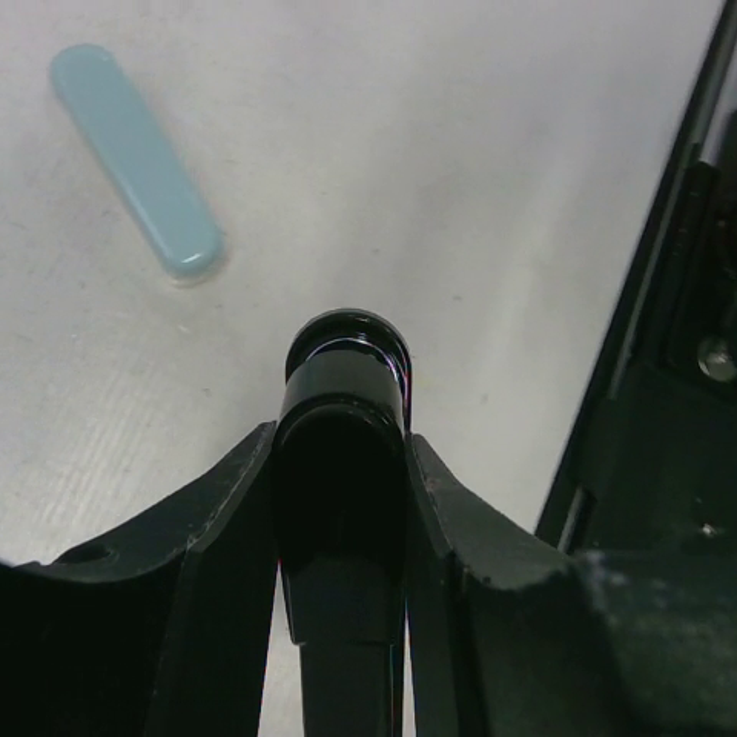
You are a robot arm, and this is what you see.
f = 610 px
### Tell me how wide the stapler is.
1.2 inches

### How big is the stapler along its longest side?
Options: 4.2 inches | 8.0 inches
4.2 inches

